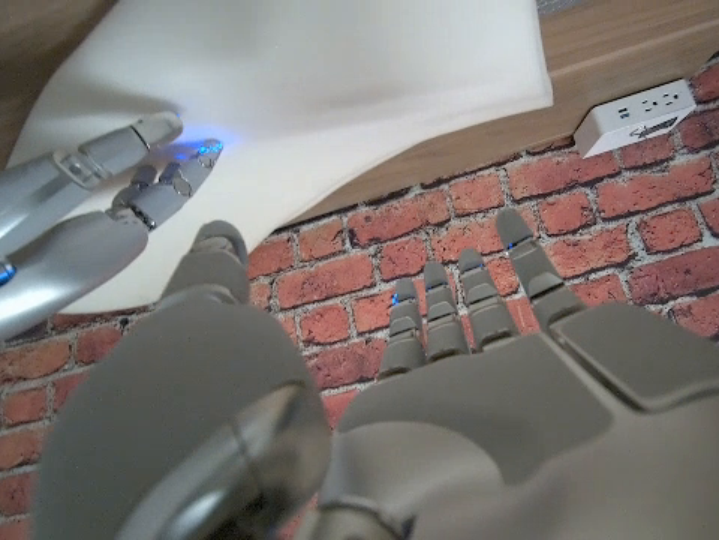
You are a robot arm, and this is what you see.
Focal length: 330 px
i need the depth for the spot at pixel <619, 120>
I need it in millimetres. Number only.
458
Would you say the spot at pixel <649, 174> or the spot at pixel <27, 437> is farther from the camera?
spot at pixel <27, 437>
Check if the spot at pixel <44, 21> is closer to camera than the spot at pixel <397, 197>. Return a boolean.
True
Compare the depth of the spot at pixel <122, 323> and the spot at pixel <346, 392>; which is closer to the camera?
spot at pixel <346, 392>
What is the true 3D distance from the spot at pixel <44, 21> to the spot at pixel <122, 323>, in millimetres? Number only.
535
